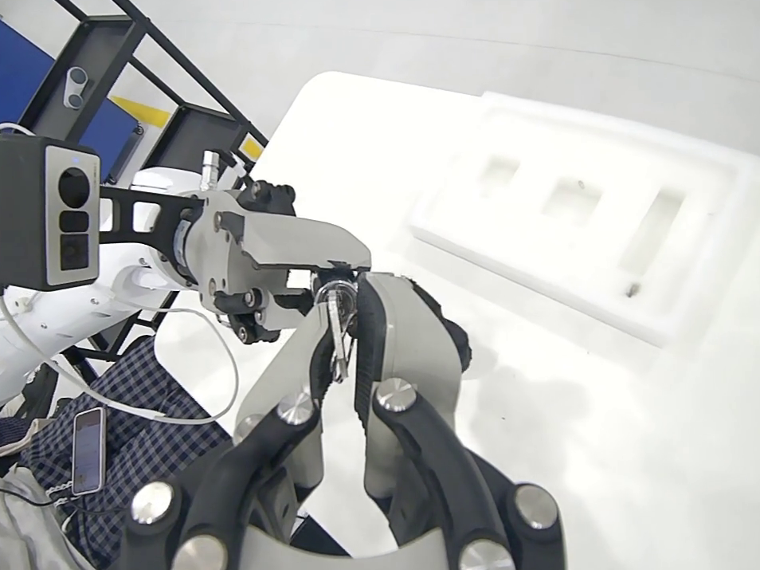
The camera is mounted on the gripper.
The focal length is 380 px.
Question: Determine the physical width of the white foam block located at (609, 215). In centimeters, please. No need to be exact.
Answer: 30 centimetres.

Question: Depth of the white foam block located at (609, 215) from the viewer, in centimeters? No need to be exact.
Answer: 40 centimetres.

